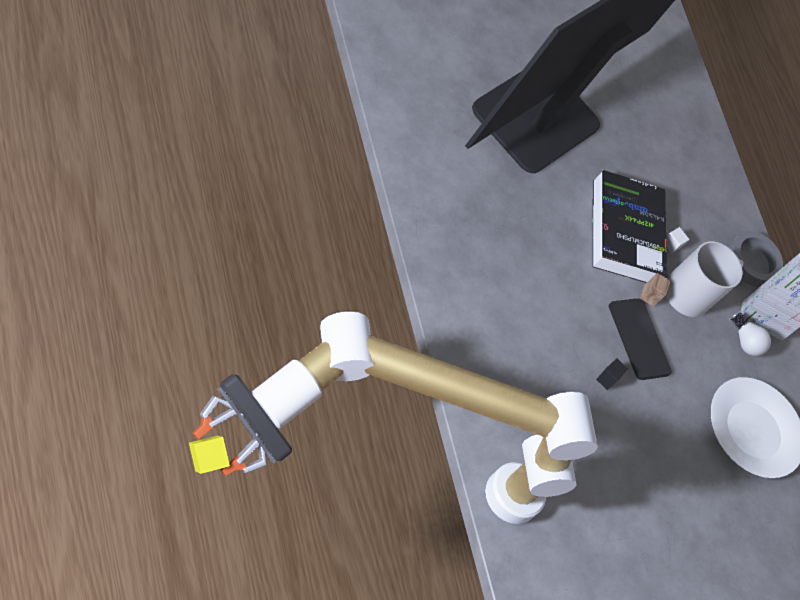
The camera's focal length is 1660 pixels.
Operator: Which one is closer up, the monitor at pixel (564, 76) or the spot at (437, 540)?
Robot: The monitor at pixel (564, 76)
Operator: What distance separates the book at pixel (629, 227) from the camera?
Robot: 2.90 m
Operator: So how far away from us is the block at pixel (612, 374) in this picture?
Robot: 2.72 m
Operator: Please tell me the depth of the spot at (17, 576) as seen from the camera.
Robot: 2.93 m
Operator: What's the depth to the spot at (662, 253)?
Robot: 2.90 m
